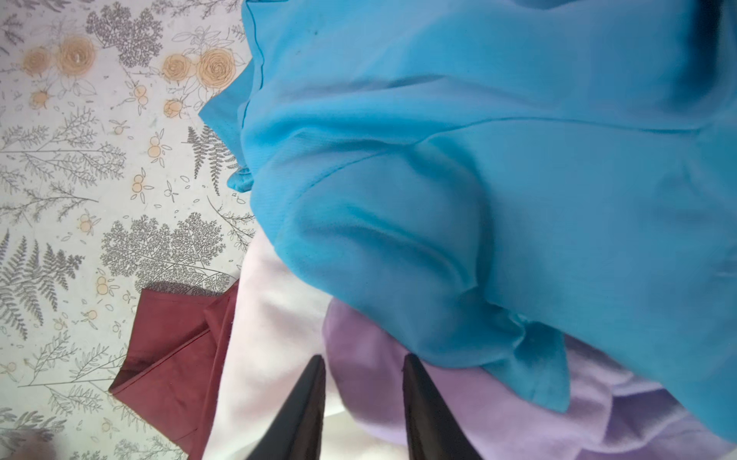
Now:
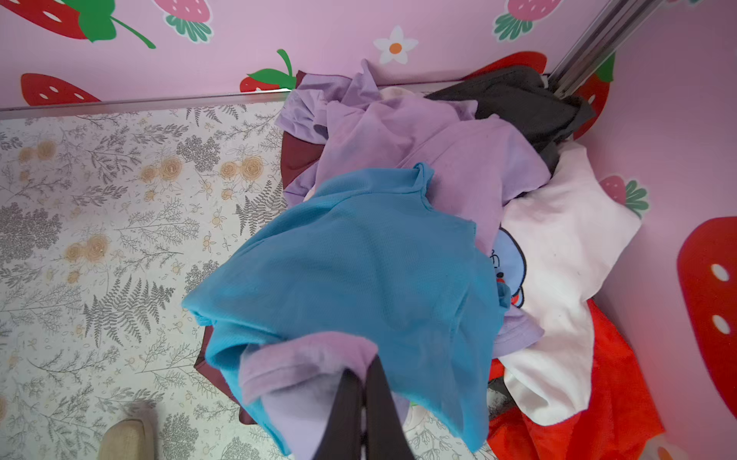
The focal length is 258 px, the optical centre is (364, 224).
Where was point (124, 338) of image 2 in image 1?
[0, 330]
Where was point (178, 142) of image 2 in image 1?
[89, 12]
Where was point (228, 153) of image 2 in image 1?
[176, 39]
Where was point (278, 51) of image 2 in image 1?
out of view
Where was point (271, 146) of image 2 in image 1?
hidden
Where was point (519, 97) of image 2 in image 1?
out of view
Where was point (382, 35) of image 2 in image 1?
out of view
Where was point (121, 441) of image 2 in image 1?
out of view
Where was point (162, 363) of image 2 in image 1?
[64, 374]
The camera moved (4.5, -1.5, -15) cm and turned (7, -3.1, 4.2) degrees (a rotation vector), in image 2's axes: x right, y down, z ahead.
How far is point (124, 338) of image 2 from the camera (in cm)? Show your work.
Match in image 1: (0, 330)
Lens distortion: small
With the camera's turn undone = (0, 330) rotated by (-7, 3.1, -4.2) degrees = (27, 386)
Disparity in x = 27 - 124 = -97 px
Pixels from centre = 27 - 364 = -337 px
Depth = (focal length * move right - pixels from centre * move ahead) / disparity = (258 * 4.5 - (-337) * (-15)) / (-97) = (1161 - 5055) / (-97) = -3894 / (-97) = 40.1 cm
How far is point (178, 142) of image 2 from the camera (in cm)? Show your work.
Match in image 1: (89, 12)
Lens distortion: small, but non-square pixels can throw off triangulation
Estimated depth ~ 45.4 cm
